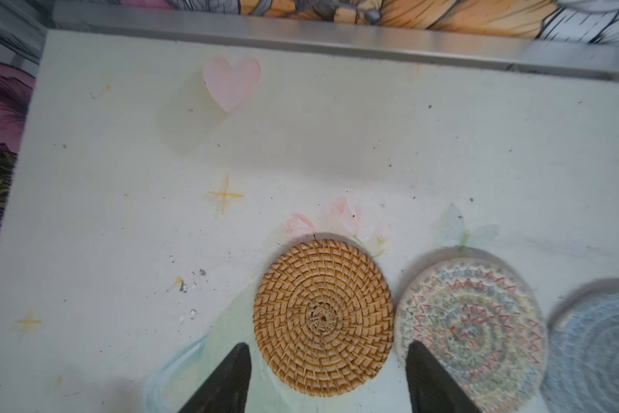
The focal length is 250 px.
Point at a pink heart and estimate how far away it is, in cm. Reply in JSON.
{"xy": [232, 81], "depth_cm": 22.0}
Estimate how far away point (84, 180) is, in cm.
22.2
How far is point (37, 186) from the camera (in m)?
0.226
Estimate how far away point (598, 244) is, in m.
0.184
